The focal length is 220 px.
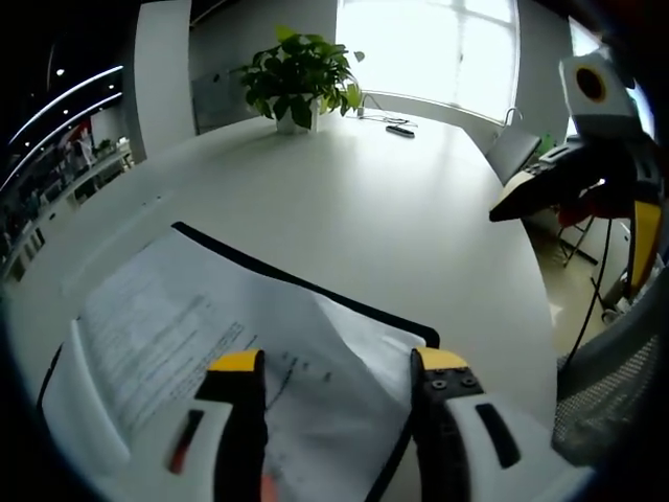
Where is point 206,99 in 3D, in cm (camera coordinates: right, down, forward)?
(-185.6, -214.8, 215.8)

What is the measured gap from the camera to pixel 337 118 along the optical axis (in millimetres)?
878

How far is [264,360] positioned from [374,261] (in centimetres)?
12.4

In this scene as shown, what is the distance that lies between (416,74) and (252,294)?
7.464 feet

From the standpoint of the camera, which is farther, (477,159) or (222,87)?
(222,87)

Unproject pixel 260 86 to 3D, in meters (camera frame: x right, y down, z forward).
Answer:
(-0.218, -0.470, 0.471)

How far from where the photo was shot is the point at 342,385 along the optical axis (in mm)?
103

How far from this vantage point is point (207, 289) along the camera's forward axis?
0.155 metres

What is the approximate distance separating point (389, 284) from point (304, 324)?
0.259ft

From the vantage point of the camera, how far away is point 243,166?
0.378 meters

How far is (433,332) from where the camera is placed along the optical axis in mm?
141

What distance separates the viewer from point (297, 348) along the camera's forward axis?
0.396 ft

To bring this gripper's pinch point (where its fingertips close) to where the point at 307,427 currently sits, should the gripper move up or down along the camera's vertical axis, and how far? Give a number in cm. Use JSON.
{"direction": "down", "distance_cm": 3.2}

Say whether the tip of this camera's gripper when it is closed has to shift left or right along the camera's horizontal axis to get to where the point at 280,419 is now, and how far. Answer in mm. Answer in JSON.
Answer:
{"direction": "left", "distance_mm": 33}

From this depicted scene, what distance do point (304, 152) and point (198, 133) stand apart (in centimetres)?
338.3

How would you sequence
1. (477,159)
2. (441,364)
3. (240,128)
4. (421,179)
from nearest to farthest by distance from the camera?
(441,364) < (421,179) < (477,159) < (240,128)

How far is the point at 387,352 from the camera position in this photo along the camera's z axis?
12.0cm

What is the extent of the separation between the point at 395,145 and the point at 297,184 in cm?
34.2

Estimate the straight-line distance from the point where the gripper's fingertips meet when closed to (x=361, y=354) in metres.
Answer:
0.010

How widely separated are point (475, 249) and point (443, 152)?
44.6 centimetres

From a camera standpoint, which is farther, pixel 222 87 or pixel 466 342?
pixel 222 87

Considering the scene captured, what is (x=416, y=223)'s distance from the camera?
0.801 feet

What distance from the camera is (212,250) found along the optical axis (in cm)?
19.9

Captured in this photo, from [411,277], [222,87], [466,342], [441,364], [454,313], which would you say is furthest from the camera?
[222,87]

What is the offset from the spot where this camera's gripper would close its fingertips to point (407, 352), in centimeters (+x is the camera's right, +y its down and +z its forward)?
(4.0, 0.4, 0.6)

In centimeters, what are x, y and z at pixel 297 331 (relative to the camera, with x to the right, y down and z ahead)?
(-2.5, 5.0, 13.0)

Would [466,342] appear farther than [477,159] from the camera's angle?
No
